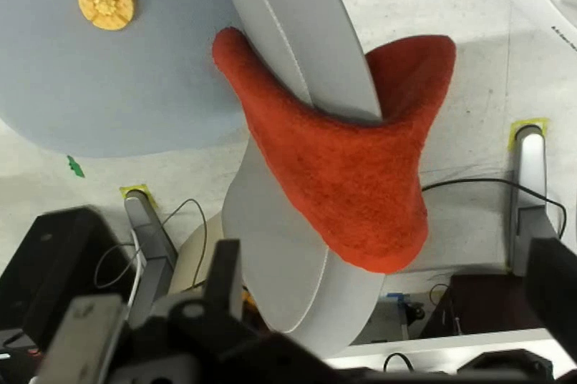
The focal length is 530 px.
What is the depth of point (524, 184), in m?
1.36
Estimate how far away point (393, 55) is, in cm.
40.7
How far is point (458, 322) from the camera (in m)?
1.50
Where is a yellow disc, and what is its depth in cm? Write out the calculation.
Pixel: (107, 0)
Edge pixels: (78, 1), (136, 1)
Size in pixels = 136 - 78 = 58 px
Physical size ~ 7.6 cm
Depth = focal length * physical size / size in pixels = 530 * 7.6 / 58 = 69.4 cm
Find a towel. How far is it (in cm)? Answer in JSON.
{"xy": [343, 174], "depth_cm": 32.3}
